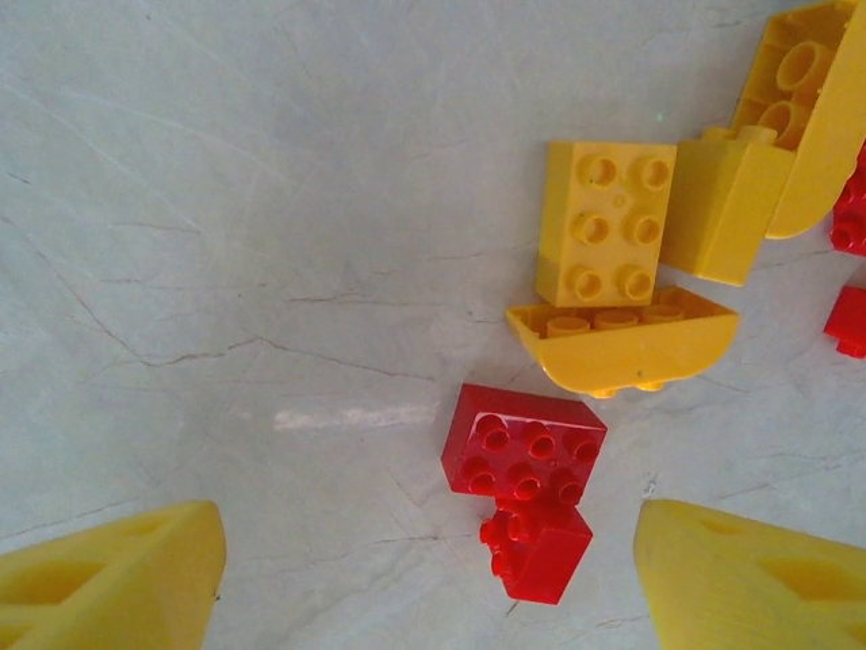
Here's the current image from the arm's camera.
With a dark bar growing down from the image's top, would the small red lego at [516, 446] stay uncovered longer than the square yellow brick at [609, 190]?
yes
Which side of the square yellow brick at [609, 190] is its near side to the gripper, left or right, as the camera sees it?
left
